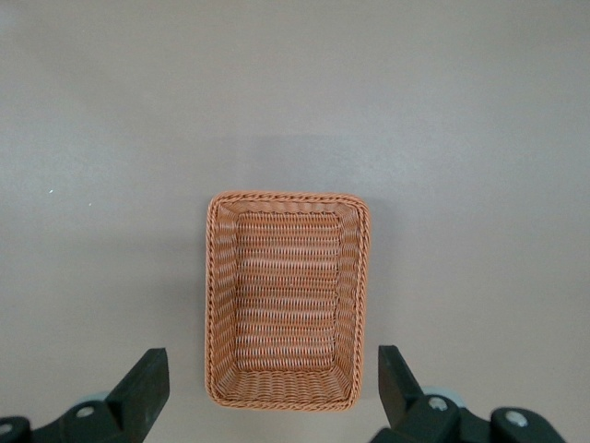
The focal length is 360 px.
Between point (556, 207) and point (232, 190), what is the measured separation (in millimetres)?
531

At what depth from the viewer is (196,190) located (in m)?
0.591

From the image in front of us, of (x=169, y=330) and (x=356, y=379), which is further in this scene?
(x=169, y=330)

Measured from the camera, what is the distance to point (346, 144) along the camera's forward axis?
0.579 m

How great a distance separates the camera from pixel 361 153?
1.902 ft

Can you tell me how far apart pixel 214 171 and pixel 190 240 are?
0.123m

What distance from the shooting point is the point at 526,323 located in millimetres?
596

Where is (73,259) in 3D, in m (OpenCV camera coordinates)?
(-0.385, 0.063, 0.608)

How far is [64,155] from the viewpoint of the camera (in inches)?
23.33

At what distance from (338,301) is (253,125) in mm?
321

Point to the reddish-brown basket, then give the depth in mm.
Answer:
(287, 300), 598 mm

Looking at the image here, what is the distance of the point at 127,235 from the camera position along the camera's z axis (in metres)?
0.603

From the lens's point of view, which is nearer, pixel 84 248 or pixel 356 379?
pixel 356 379

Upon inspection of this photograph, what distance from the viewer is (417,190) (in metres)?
0.582

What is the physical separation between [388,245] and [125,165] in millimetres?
457

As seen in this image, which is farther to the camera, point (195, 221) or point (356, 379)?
point (195, 221)

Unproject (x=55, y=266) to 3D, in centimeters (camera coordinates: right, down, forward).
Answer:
(-41.6, 7.5, 60.9)

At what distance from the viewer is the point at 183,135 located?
1.916ft
